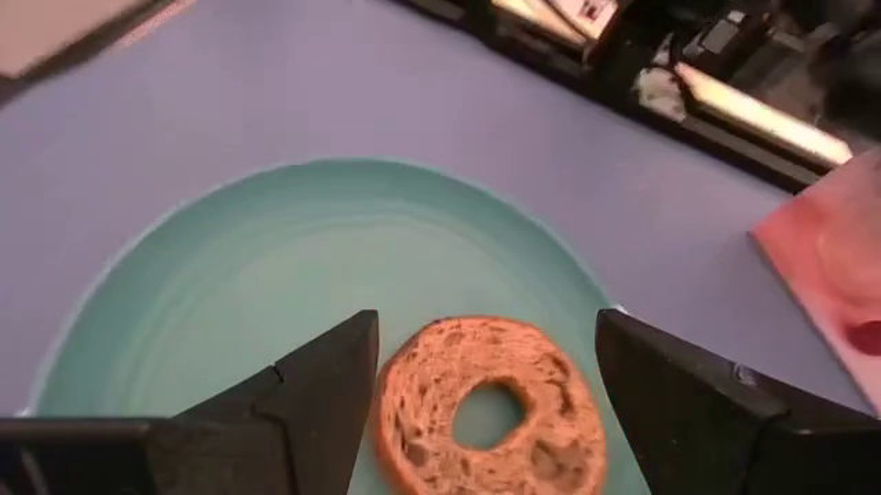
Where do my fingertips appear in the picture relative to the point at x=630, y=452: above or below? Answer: above
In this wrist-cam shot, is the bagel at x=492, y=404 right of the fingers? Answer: yes
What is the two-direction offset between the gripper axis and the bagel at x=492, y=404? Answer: 1.2 cm right, 8.8 cm down
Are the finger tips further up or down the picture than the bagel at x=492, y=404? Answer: up
